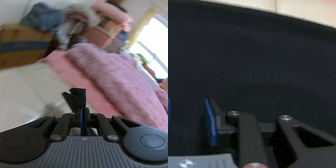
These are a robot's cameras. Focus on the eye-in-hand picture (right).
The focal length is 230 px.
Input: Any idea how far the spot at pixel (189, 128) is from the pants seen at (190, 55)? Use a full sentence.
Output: The distance of the spot at pixel (189, 128) from the pants seen at (190, 55) is about 63 millimetres.
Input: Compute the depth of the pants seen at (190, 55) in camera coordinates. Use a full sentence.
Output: The photo places the pants seen at (190, 55) at a depth of 185 millimetres.
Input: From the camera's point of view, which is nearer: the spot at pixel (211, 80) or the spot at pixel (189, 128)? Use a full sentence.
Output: In the comparison between the spot at pixel (211, 80) and the spot at pixel (189, 128), the closer to the camera is the spot at pixel (189, 128).
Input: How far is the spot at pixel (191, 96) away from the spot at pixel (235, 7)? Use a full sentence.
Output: The distance from the spot at pixel (191, 96) to the spot at pixel (235, 7) is 104 millimetres.
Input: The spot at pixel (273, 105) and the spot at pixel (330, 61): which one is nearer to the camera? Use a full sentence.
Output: For the spot at pixel (273, 105) versus the spot at pixel (330, 61), closer to the camera is the spot at pixel (273, 105).
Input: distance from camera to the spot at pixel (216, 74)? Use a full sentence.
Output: Along the camera's viewing axis, the spot at pixel (216, 74) is 183 millimetres out.
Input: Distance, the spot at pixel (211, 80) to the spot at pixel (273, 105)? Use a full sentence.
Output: Measured point to point, the spot at pixel (211, 80) and the spot at pixel (273, 105) are 51 millimetres apart.
